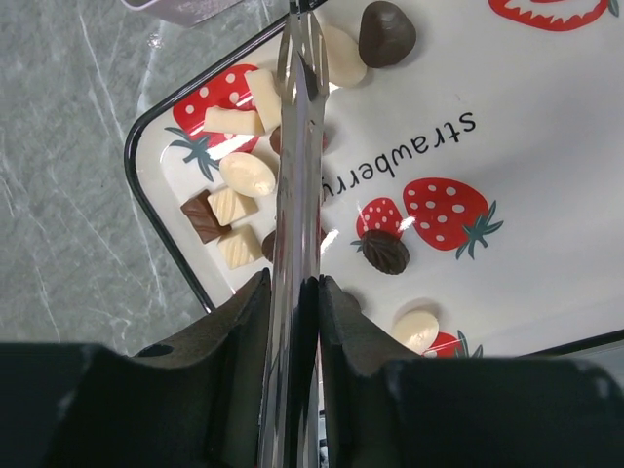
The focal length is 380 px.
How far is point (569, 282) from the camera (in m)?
0.243
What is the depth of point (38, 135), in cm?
30.8
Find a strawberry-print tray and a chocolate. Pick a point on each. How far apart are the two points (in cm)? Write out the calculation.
Strawberry-print tray: pixel (478, 150), depth ≈ 23.2 cm
Chocolate: pixel (386, 31), depth ≈ 20.6 cm
Difference across the image ≈ 8.5 cm
Depth difference = 23.2 - 20.6 = 2.6 cm
Total distance = √(difference across the image² + depth difference²) = √(8.5² + 2.6²) = 8.9 cm
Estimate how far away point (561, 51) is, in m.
0.206
